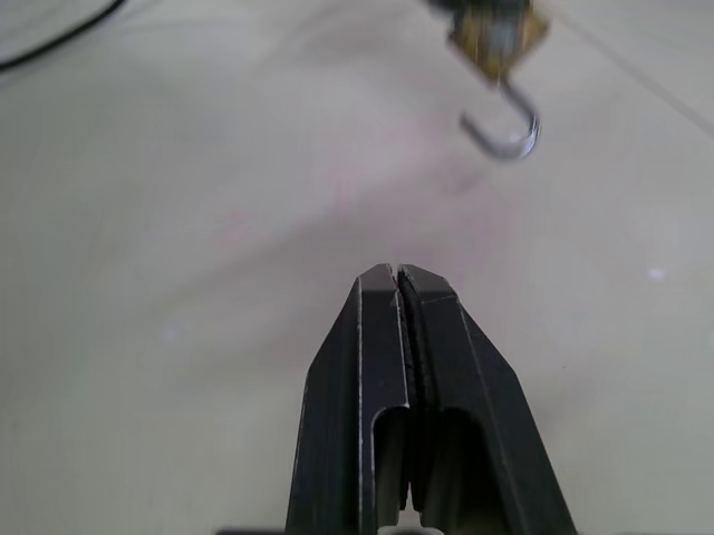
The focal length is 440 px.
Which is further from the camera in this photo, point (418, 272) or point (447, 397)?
point (418, 272)

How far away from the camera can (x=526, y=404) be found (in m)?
0.062

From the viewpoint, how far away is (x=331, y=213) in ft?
0.644

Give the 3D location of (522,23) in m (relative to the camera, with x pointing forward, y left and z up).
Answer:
(0.159, -0.062, 0.089)

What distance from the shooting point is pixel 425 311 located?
2.85 inches

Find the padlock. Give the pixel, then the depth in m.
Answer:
(498, 31), 0.160 m

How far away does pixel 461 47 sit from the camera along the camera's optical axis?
16.8cm

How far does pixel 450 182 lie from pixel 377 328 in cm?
15.2

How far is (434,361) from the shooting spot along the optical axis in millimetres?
64

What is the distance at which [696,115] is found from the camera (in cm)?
24.2

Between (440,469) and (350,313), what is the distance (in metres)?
0.027

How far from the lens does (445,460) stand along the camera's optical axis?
2.44 inches

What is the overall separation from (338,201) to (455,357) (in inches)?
5.62

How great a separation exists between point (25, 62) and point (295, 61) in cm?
14.6

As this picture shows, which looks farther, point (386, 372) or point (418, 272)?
point (418, 272)

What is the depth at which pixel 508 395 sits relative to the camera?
6.2 centimetres

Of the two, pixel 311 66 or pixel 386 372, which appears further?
pixel 311 66

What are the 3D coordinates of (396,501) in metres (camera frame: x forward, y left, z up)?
(0.064, -0.007, -0.034)
